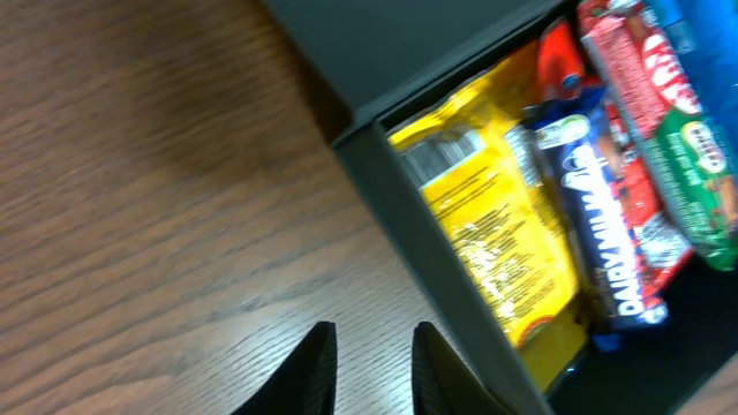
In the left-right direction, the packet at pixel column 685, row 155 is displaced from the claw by 13.8 cm right.
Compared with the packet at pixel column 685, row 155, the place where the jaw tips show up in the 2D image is lower.
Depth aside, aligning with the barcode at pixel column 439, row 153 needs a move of 3.1 cm right and 2.0 cm up.
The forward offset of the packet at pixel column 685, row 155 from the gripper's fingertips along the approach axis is 8.5 cm.
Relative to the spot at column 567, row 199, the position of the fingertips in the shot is lower.
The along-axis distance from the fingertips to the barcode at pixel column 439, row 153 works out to 9.2 cm.
